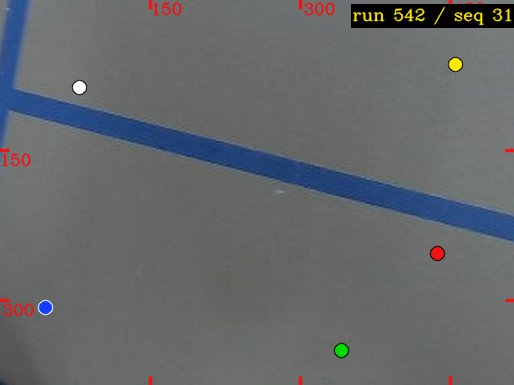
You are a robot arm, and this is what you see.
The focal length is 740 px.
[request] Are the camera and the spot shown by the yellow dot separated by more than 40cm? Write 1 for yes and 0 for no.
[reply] 0
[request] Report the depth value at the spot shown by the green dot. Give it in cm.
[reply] Approximately 32.1cm.
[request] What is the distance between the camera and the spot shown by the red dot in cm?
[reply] Its depth is about 31.4cm.
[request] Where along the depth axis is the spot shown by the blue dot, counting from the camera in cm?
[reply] Somewhere near 33.7cm.
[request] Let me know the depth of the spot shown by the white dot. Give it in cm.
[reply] Approximately 33.0cm.
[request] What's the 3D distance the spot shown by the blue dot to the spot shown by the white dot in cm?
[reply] About 10.3cm.
